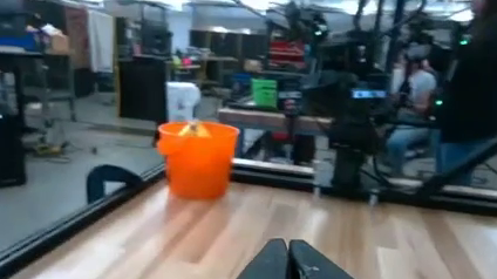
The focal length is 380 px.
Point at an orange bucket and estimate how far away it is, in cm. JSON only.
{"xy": [199, 156], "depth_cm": 64.7}
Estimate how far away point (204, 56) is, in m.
4.889
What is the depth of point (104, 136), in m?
4.891
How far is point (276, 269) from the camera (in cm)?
8.3
